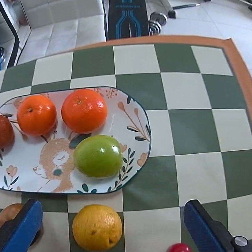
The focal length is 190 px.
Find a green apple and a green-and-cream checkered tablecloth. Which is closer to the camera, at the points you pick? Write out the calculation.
Green apple: at (98, 155), depth ~ 22.1 cm
Green-and-cream checkered tablecloth: at (199, 131), depth ~ 27.8 cm
Depths: 22.1 < 27.8
Closer: green apple
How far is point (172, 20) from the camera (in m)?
1.318
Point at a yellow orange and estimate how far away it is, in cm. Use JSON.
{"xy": [97, 228], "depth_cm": 19.9}
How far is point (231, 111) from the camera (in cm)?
28.3
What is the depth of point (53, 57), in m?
0.343
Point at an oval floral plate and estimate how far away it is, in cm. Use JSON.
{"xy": [141, 137], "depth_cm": 26.2}
